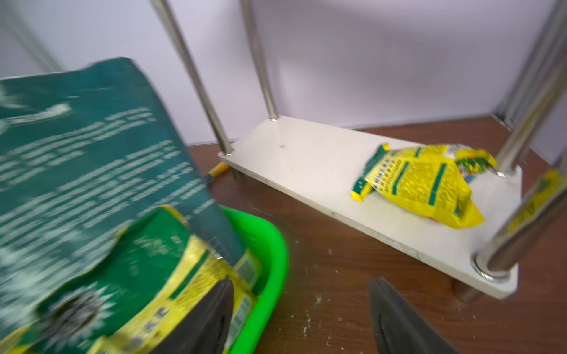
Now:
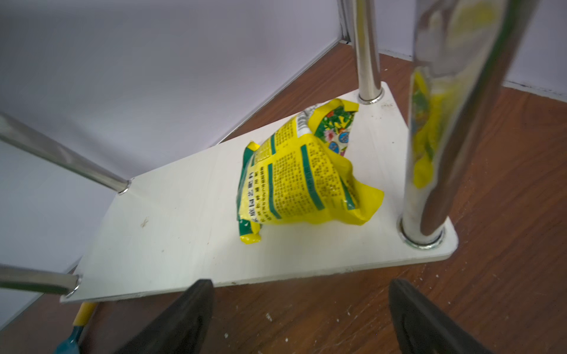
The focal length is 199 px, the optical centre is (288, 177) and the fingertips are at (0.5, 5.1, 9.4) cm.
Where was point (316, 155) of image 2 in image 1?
[451, 174]
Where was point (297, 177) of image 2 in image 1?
[427, 178]
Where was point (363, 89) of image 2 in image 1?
[499, 160]
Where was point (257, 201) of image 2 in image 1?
[385, 176]
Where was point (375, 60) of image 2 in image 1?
[523, 149]
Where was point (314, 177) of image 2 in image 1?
[442, 184]
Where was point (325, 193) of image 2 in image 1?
[442, 197]
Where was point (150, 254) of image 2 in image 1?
[281, 165]
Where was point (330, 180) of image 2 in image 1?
[452, 191]
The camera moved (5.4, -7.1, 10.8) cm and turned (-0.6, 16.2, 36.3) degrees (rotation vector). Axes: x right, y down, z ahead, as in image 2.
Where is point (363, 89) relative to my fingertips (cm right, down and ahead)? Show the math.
In image 1: (499, 160)
Lens distortion: small, but non-square pixels can throw off triangulation
Depth ≈ 23.0 cm
Right of the camera ≈ 8.6 cm
Down from the camera ≈ -9.5 cm
From the fingertips = (right, down, depth) - fingertips = (8.6, -9.5, 23.0) - (0.5, 5.1, 9.4) = (8.1, -14.6, 13.6) cm
Between the fingers? no
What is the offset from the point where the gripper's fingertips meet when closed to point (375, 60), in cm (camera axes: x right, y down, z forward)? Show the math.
In image 1: (523, 149)
Lens distortion: small
With the camera's turn undone = (523, 149) rotated by (0.6, -16.2, -36.3) degrees = (377, 61)
Shift in x = 377 - 375 = 2 px, too small to triangulate
Depth ≈ 20.6 cm
Right of the camera ≈ 9.0 cm
Down from the camera ≈ -11.4 cm
From the fingertips = (right, down, depth) - fingertips = (9.0, -11.4, 20.6) - (0.5, 5.1, 9.4) = (8.5, -16.5, 11.2) cm
Between the fingers? no
